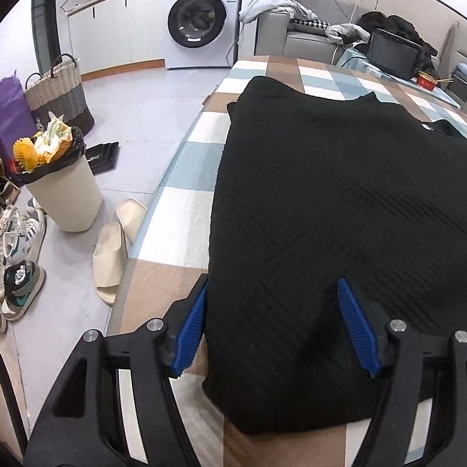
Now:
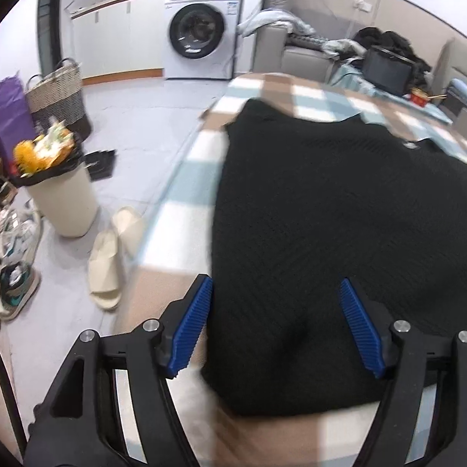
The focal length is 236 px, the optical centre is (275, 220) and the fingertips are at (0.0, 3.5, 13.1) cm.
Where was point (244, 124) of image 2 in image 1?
[248, 103]
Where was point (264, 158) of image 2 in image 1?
[271, 137]
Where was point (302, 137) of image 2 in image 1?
[310, 116]
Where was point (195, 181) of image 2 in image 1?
[196, 165]
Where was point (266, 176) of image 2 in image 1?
[274, 155]
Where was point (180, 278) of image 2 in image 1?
[178, 272]
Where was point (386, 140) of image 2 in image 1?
[400, 120]
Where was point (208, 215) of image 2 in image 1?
[210, 201]
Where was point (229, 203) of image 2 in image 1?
[233, 187]
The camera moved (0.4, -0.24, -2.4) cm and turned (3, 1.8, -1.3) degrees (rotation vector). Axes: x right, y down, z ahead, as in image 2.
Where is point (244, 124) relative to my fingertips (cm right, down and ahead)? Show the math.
Same point in image 1: (248, 103)
Lens distortion: too large to triangulate
Depth ≈ 27.1 cm
Right of the camera ≈ -3.8 cm
Down from the camera ≈ -11.7 cm
Offset = (right, down, depth) - fingertips = (-3.8, -11.7, 27.1) - (0.0, 3.5, 13.1) = (-3.8, -15.2, 14.0) cm
If I closed now, would that point be between the fingertips? no
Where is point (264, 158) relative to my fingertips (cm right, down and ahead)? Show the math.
Same point in image 1: (271, 137)
Lens distortion: small
Without the rotation = (271, 137) rotated by (-3, -1.8, 1.3) degrees = (265, 150)
Parallax in y = 150 - 158 = -8 px, too small to triangulate
Depth ≈ 23.6 cm
Right of the camera = (x - centre x) × depth / focal length = (264 - 275) × 23.6 / 236 = -1.1 cm
Down from the camera = (y - centre y) × depth / focal length = (158 - 220) × 23.6 / 236 = -6.2 cm
Offset = (right, down, depth) - fingertips = (-1.1, -6.2, 23.6) - (0.0, 3.5, 13.1) = (-1.1, -9.7, 10.5) cm
If I closed now, would that point be between the fingertips? no
